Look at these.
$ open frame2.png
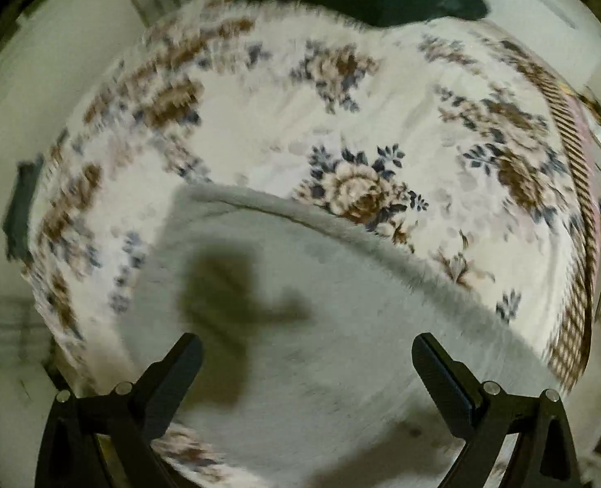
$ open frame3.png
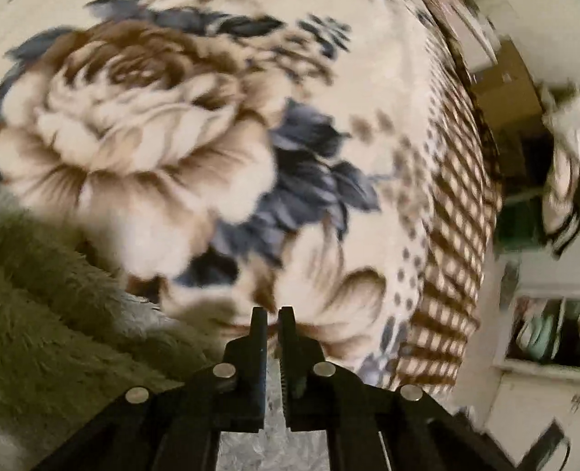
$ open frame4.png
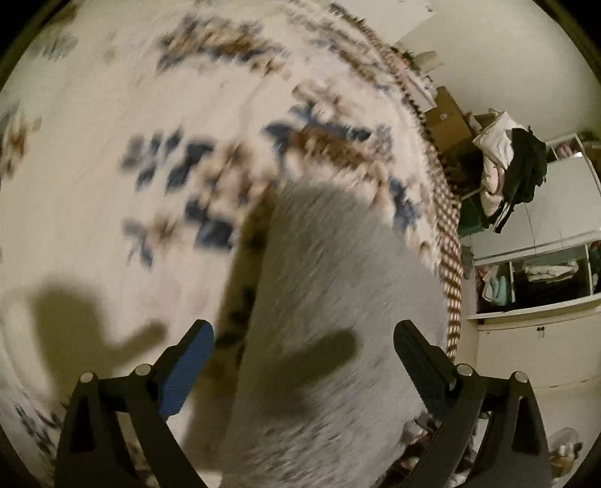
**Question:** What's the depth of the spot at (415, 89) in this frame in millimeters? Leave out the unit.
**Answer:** 1039

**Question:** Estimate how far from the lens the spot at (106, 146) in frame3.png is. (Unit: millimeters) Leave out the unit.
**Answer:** 135

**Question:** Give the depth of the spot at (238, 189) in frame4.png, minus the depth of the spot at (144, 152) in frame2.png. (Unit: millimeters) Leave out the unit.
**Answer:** -247

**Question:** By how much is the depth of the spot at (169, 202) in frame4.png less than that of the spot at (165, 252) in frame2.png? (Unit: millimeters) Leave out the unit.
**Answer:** 236

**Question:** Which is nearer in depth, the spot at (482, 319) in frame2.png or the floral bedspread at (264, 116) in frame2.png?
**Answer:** spot at (482, 319) in frame2.png

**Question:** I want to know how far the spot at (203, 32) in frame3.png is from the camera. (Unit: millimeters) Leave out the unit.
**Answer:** 170

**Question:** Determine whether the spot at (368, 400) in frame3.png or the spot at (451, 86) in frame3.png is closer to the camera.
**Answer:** spot at (368, 400) in frame3.png

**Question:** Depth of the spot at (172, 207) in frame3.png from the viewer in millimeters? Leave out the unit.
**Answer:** 150

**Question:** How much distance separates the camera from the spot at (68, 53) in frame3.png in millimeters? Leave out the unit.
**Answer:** 116

